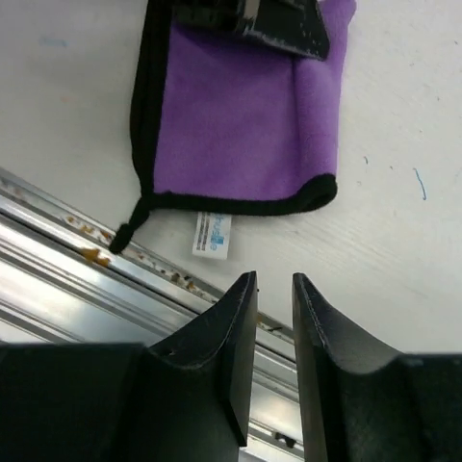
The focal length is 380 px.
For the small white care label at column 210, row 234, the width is 2.1cm.
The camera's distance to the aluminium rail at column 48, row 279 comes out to 22.2cm.
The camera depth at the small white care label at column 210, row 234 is 22.6cm.
